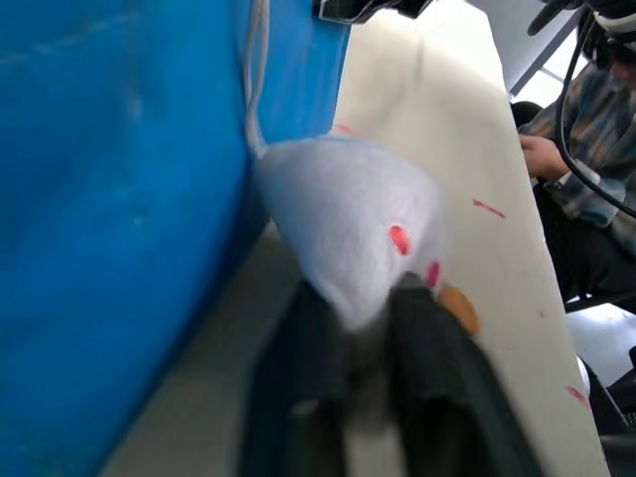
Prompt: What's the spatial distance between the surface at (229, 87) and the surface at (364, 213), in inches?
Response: 1.5 inches

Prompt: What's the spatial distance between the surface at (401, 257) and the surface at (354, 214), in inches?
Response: 0.5 inches

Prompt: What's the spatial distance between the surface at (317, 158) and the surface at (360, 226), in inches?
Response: 0.8 inches

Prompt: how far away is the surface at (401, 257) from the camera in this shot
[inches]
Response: 3.0 inches

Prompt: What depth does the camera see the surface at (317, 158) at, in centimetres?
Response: 8.4 centimetres

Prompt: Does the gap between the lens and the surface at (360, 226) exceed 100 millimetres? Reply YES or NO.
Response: NO

